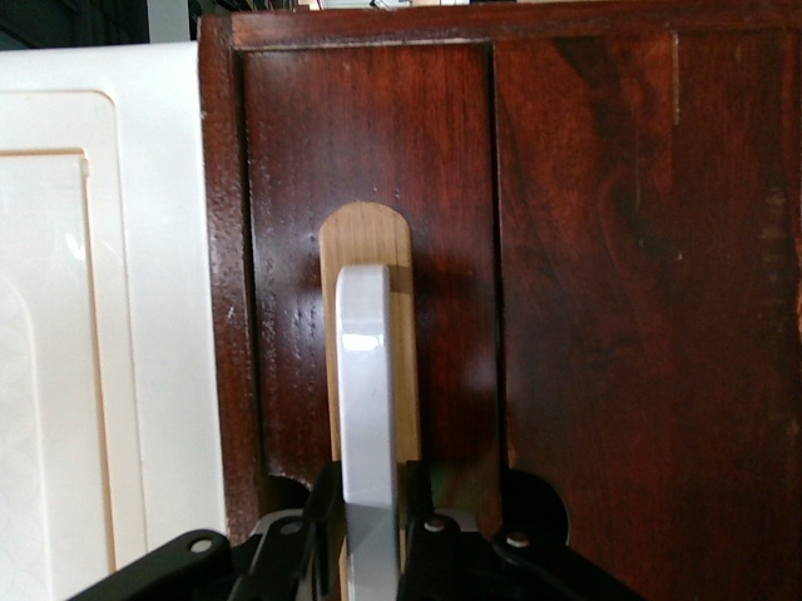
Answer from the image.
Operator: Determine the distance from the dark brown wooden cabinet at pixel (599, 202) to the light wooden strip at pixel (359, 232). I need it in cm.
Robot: Around 8 centimetres.
